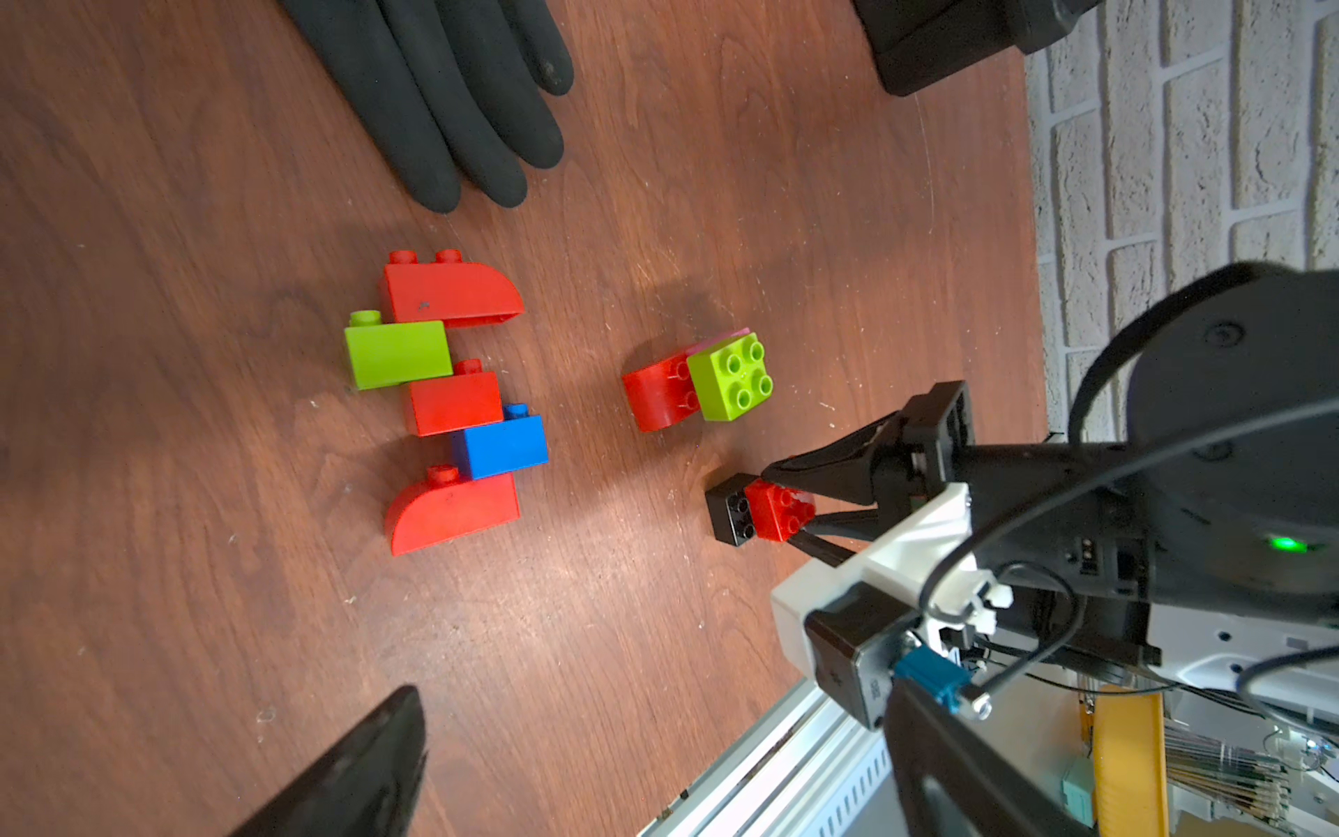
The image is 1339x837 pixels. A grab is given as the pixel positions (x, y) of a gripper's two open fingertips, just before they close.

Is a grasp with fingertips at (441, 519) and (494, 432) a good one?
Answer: No

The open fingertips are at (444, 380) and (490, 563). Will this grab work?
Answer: No

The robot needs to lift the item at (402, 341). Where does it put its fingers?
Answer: [[324, 417], [507, 385]]

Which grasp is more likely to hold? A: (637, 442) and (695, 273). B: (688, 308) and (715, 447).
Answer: B

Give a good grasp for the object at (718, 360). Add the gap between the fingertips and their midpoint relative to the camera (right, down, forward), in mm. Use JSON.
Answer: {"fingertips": [[704, 313], [708, 439]], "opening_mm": 62, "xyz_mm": [25, -25, 247]}

